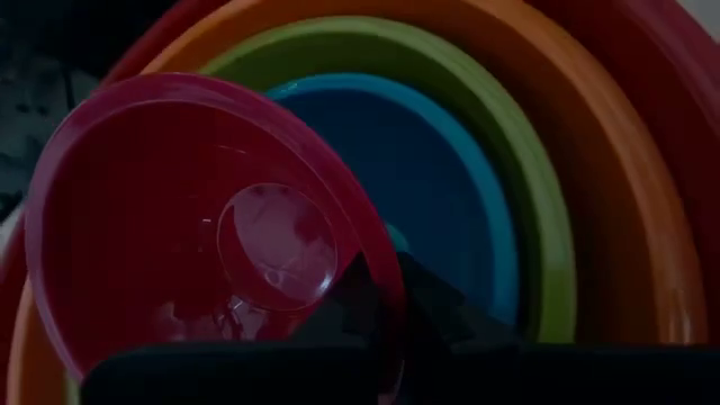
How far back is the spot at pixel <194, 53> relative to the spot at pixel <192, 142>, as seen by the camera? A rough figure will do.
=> My estimate is 2 inches.
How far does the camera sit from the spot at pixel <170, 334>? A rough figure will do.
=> Estimated at 5 inches.
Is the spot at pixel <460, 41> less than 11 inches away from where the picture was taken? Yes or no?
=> Yes
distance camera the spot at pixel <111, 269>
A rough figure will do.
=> 5 inches or so.
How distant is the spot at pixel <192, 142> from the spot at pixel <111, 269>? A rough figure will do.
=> That's roughly 2 inches.
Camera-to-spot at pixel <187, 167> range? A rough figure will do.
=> Close to 5 inches.
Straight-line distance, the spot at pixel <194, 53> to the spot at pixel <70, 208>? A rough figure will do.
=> Roughly 4 inches.
